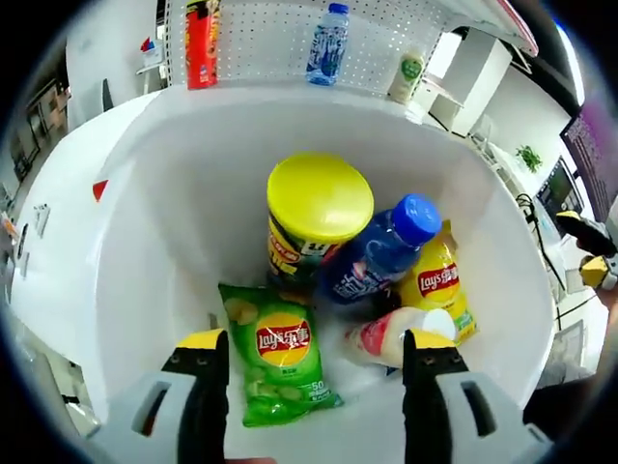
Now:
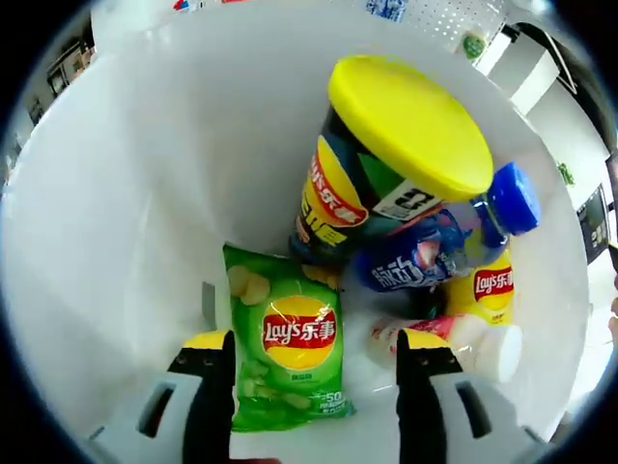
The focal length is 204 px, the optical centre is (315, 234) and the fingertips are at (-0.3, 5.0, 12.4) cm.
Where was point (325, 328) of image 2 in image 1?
[301, 333]
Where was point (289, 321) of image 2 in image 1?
[274, 331]
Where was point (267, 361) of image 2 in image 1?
[264, 364]
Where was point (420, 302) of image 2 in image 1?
[379, 306]
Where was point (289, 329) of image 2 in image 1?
[275, 337]
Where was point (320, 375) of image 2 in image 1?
[302, 368]
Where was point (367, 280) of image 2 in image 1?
[332, 296]
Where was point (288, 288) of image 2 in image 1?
[271, 309]
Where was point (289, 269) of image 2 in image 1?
[269, 295]
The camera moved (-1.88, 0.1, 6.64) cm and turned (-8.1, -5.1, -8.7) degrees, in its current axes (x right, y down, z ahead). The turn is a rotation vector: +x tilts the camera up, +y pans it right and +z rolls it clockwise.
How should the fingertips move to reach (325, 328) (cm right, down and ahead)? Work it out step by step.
Same point in image 1: (301, 333)
Lens distortion: too large to triangulate
Depth ≈ 15.3 cm
Right of the camera ≈ 0.9 cm
Down from the camera ≈ 7.6 cm
Offset = (right, down, depth) - fingertips = (0.9, 7.6, 15.3) - (-0.3, 5.0, 12.4) = (1.2, 2.6, 2.9) cm
Between the fingers? no
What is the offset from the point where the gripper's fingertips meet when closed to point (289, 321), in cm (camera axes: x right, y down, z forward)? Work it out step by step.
Same point in image 1: (274, 331)
Lens distortion: too large to triangulate
Depth ≈ 15.1 cm
Right of the camera ≈ -2.1 cm
Down from the camera ≈ 6.9 cm
Offset = (right, down, depth) - fingertips = (-2.1, 6.9, 15.1) - (-0.3, 5.0, 12.4) = (-1.8, 1.9, 2.7) cm
Between the fingers? no
